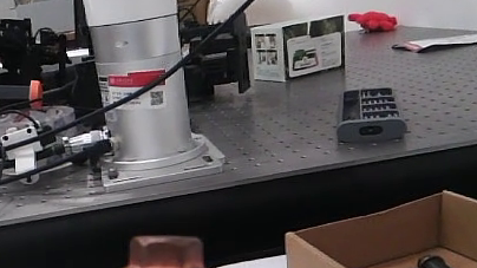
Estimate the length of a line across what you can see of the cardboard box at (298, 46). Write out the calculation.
Actual size ≈ 9.2 cm
Endpoints: (295, 22), (303, 76)
Size in pixels = √((303 - 295)² + (76 - 22)²) = 55 px
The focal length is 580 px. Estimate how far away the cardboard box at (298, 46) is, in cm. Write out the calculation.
Depth = focal length · actual size / size in pixels = 580 · 9.2 / 55 = 97.0 cm
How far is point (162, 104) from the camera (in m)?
0.589
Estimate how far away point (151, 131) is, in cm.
59.4
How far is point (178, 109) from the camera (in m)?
0.606
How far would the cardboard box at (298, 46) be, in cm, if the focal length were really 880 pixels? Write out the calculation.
Depth = focal length · actual size / size in pixels = 880 · 9.2 / 55 = 147.2 cm
